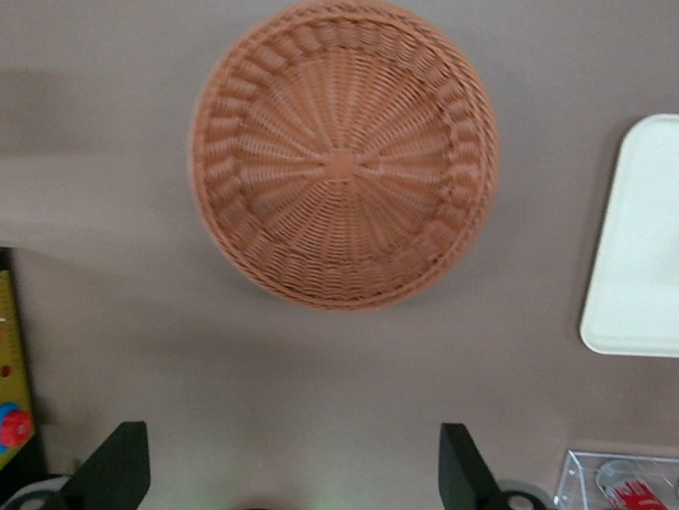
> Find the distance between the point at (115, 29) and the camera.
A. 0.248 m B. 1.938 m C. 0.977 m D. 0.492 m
D. 0.492 m
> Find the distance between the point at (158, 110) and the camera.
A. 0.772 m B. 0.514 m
B. 0.514 m
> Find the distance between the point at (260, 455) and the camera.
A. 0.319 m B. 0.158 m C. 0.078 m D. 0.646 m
D. 0.646 m
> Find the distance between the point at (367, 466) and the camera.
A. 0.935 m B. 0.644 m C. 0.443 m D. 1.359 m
B. 0.644 m
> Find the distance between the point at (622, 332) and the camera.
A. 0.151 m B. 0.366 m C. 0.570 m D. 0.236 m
C. 0.570 m
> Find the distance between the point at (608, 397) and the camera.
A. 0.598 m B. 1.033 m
A. 0.598 m
